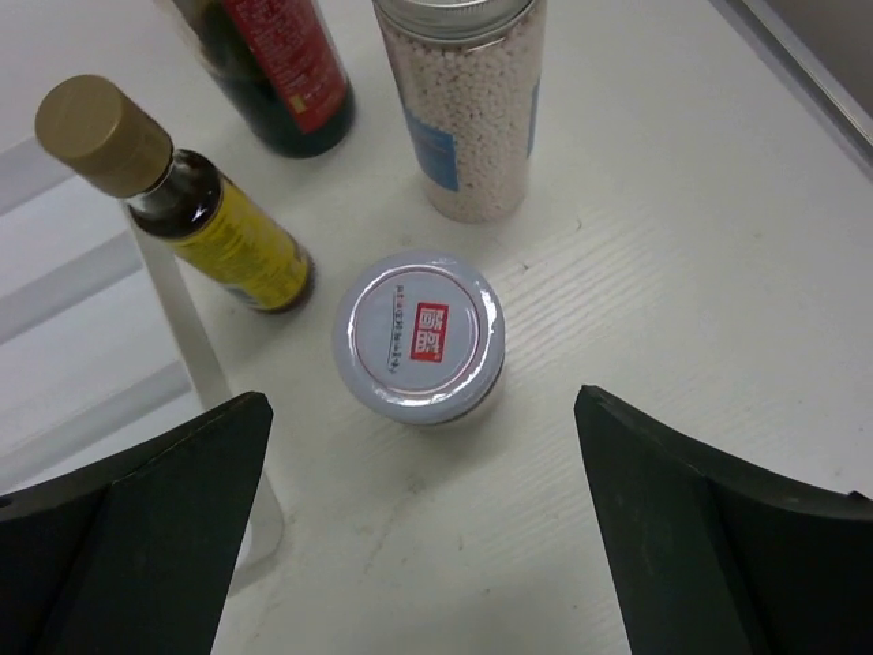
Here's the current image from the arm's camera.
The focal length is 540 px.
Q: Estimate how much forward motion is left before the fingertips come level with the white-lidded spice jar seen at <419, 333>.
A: 3.7 cm.
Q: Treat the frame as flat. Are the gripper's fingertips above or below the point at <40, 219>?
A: Below.
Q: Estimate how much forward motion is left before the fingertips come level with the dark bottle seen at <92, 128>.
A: 6.2 cm.
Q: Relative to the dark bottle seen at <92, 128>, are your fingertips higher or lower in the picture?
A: Lower.
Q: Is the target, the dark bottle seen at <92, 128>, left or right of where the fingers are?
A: Left.
